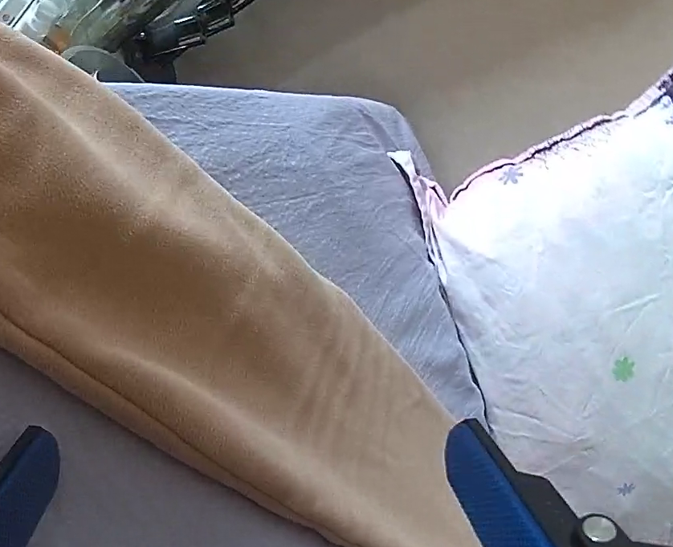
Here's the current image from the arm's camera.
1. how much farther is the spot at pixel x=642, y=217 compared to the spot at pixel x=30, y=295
approx. 0.308 metres
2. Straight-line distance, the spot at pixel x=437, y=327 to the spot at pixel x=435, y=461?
approx. 0.124 metres
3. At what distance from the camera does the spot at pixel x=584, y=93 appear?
approx. 0.501 metres
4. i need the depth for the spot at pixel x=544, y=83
approx. 0.518 metres
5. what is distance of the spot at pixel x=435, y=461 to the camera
approx. 0.278 metres
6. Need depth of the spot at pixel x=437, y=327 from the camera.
approx. 0.380 metres
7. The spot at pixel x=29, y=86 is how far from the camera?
approx. 0.098 metres
